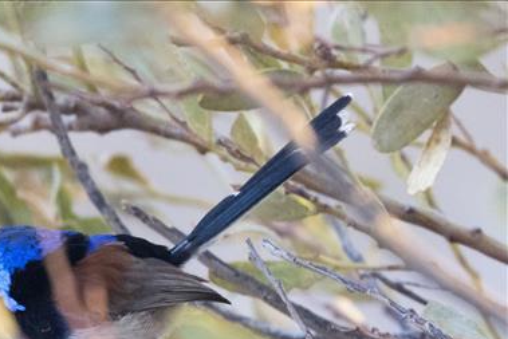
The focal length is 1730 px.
Q: Which one is deeper in the image, the point at <280, 205> or the point at <89, 338>? Tell me briefly.
A: Probably the point at <89, 338>.
Q: Say whether the fairywren is located less than 100 cm from the camera that shot this.
A: Yes.
Q: Find the real distance, not the image one, between the point at <314, 235> and the fairywren at <117, 278>. Answer in a sentence.
A: It's about 9.5 cm.
Q: Let me check the distance from the point at <280, 205> to the point at <94, 295>. Answer in a sentence.
A: They're about 13.4 cm apart.
Q: Determine whether the point at <314, 235> is positioned at a distance of less than 90 cm from the camera.
A: Yes.
Q: What's the distance to the point at <94, 295> from the camera position? Tell me briefly.
A: Close to 59.5 cm.
